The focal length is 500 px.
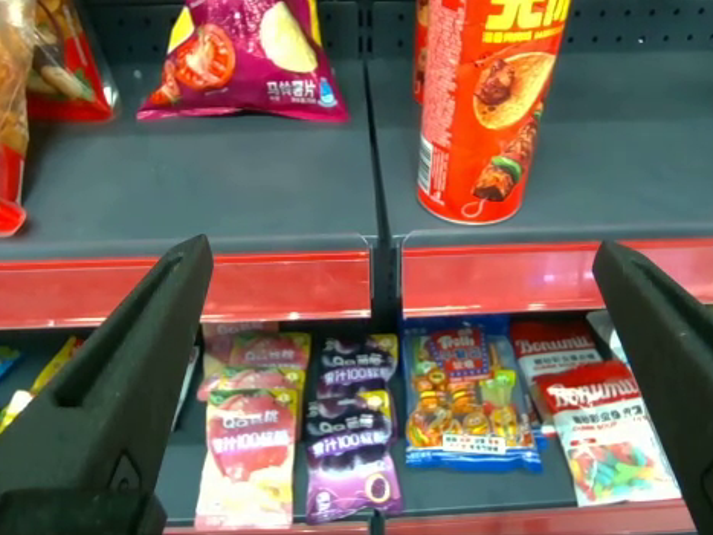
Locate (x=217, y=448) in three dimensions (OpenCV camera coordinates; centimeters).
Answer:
(-16.5, 21.6, 59.8)

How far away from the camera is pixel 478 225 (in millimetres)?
291

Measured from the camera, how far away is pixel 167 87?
15.37 inches

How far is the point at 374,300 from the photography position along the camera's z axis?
0.291m

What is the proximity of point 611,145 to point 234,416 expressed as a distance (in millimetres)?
504

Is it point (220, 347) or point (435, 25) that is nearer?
point (435, 25)

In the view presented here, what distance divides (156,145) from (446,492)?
18.76 inches

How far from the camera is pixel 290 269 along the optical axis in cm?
27.8

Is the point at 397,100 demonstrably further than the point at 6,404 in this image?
No

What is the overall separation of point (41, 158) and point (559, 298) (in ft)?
1.198

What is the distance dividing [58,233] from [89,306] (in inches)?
1.90

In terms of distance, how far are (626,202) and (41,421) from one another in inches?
12.85

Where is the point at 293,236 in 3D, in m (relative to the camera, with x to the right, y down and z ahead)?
(-0.035, -0.018, 0.287)

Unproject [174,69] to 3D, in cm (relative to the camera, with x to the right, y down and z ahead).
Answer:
(-13.6, -14.9, 38.3)

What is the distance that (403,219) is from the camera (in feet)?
0.980

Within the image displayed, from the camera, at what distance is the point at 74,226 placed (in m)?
0.300

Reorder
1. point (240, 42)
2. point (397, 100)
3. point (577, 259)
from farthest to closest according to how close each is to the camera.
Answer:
point (397, 100)
point (240, 42)
point (577, 259)

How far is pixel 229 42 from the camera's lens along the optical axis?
367 millimetres

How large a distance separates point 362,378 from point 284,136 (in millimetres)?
385

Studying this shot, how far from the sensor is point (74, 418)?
2.93 inches

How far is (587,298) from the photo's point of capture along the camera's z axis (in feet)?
0.955

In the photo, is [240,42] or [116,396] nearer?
[116,396]

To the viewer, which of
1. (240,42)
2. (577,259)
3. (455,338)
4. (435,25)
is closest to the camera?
(435,25)
